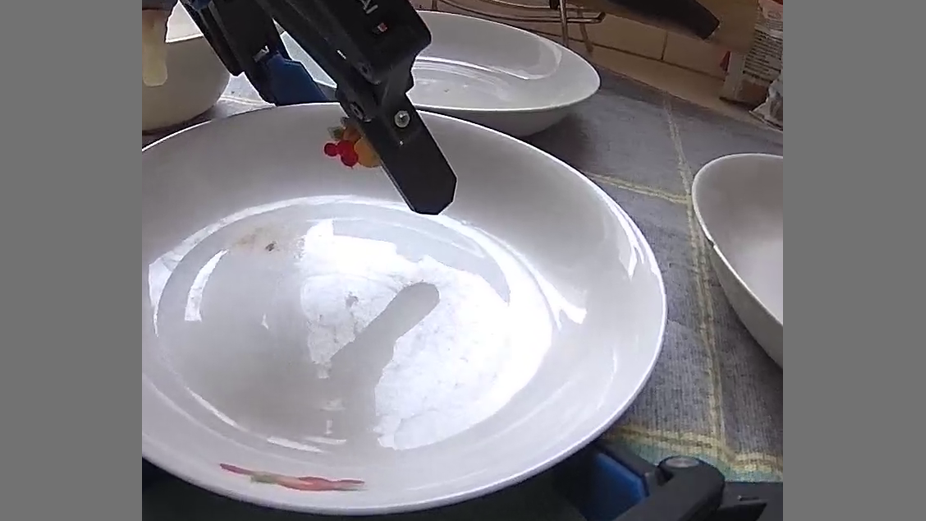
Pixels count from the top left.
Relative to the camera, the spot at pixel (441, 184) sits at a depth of 18.7cm.
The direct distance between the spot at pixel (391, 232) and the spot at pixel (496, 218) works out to 3.5cm.
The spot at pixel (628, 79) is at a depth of 42.3cm.
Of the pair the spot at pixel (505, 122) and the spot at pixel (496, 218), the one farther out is the spot at pixel (505, 122).
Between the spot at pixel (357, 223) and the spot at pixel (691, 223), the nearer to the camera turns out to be the spot at pixel (357, 223).
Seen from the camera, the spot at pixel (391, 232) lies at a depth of 19.7cm.
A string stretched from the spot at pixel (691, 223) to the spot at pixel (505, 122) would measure 10.2cm.
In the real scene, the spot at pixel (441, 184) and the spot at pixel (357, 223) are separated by 3.2cm, point to point.
